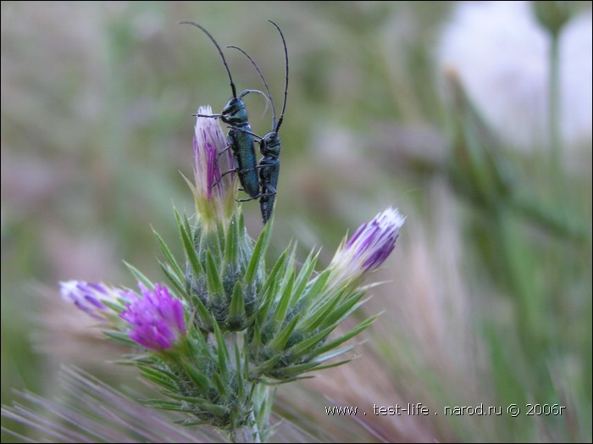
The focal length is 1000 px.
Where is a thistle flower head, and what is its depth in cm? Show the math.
Position in the image: (212, 169)
Opposite edges: (207, 106), (216, 219)
Apparent span = √((216 - 207)² + (219 - 106)²) = 113 px
Actual span ≈ 1.3 cm
Distance from the camera = focal length · actual span / apparent span = 1000 · 1.3 / 113 = 11.5 cm
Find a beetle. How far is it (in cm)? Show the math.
Position in the image: (269, 146)
Opposite edges: (264, 222), (271, 20)
Apparent span = √((271 - 264)² + (222 - 20)²) = 202 px
Actual span ≈ 2.5 cm
Distance from the camera = focal length · actual span / apparent span = 1000 · 2.5 / 202 = 12.4 cm
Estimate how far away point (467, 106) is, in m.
0.18
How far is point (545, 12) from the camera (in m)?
0.18
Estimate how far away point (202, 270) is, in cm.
11.1
